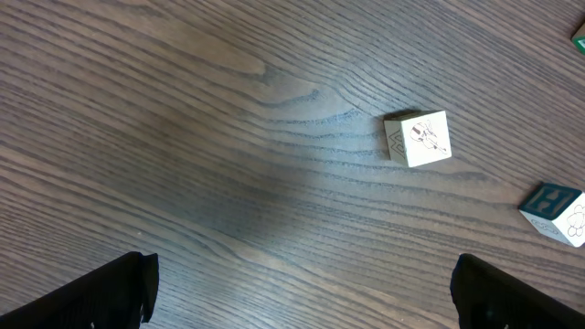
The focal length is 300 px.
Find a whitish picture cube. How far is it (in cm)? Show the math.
Pixel: (419, 138)
Opposite edges: (386, 142), (448, 134)
Apparent size = √((448 - 386)² + (142 - 134)²) = 63 px
Real size ≈ 4.1 cm
Depth = focal length · real size / apparent size = 300 · 4.1 / 63 = 19.5 cm
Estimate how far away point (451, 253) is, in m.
0.237
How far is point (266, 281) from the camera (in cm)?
22.6
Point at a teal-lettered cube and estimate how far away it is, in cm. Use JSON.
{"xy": [556, 213], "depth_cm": 21.1}
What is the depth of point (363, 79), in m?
0.210
